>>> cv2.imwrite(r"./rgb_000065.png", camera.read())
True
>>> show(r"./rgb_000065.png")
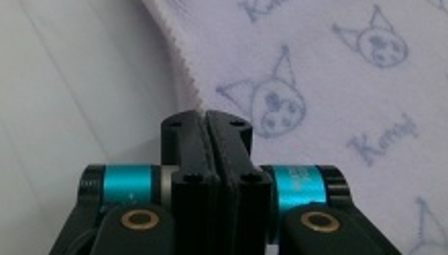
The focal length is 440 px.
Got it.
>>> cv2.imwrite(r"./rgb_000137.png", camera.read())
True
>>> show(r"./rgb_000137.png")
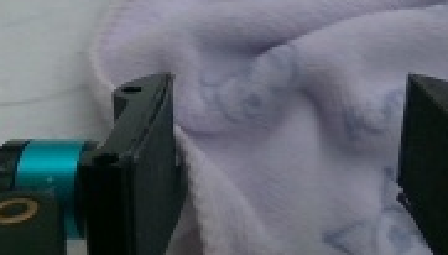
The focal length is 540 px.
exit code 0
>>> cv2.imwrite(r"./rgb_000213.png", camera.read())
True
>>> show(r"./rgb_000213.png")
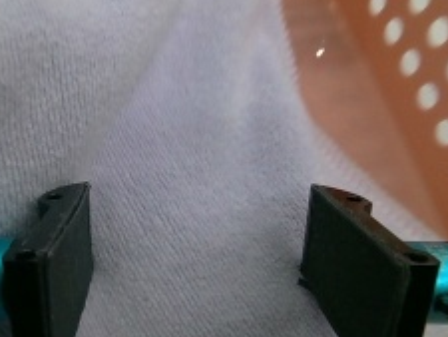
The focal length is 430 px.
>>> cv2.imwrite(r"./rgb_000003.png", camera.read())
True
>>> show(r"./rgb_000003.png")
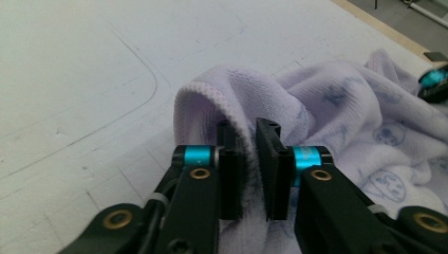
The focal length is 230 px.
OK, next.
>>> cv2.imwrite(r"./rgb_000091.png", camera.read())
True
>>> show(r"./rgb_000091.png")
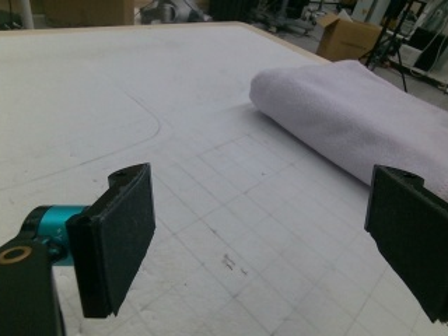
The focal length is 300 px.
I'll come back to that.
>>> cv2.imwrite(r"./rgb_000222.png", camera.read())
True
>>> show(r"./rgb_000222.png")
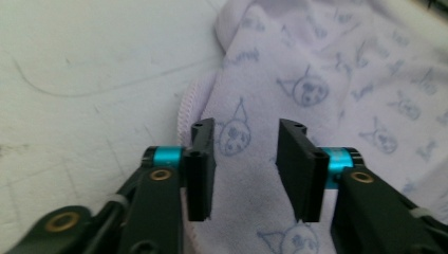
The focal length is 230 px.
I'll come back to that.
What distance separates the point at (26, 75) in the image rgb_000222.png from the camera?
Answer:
Depth: 0.121m.
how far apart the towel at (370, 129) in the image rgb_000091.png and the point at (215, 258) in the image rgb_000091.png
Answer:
Roughly 0.156m.
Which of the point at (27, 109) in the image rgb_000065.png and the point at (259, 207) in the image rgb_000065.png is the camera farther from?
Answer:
Looks like the point at (27, 109) in the image rgb_000065.png.
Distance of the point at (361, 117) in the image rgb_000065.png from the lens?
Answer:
Its depth is about 0.132m.
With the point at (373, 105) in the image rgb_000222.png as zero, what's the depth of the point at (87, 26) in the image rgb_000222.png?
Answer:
I'd say -0.027m.
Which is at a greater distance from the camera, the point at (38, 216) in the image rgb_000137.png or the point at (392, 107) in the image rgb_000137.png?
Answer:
That's the point at (392, 107) in the image rgb_000137.png.
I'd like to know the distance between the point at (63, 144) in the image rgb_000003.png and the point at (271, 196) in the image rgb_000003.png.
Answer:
Estimated: 0.125m.
